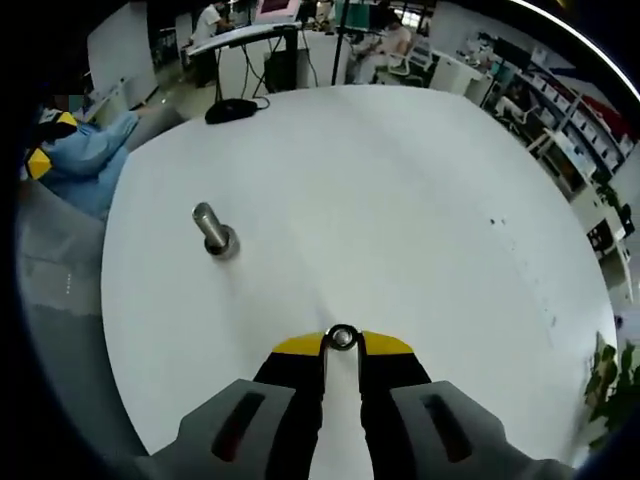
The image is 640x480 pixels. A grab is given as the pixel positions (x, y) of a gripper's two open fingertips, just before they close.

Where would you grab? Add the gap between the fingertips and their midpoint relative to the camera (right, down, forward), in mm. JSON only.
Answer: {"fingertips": [[197, 244], [230, 219]], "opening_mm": 41, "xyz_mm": [-113, -7, 174]}

